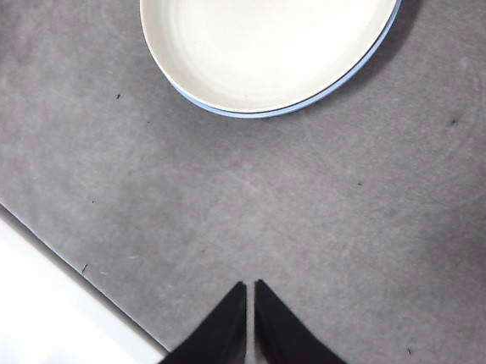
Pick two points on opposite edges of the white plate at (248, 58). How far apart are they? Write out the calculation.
Physical size ≈ 16.9 cm
Edge pixels: (153, 58), (368, 58)
Size in pixels = 368 − 153 = 215 px
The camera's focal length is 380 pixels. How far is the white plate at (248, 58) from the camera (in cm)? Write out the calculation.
Depth = focal length × physical size / size in pixels = 380 × 16.9 / 215 = 29.9 cm
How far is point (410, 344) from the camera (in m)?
0.250
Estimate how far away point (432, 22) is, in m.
0.273
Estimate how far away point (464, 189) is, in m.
0.252
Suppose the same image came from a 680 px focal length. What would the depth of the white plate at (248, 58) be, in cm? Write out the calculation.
Depth = focal length × physical size / size in pixels = 680 × 16.9 / 215 = 53.5 cm
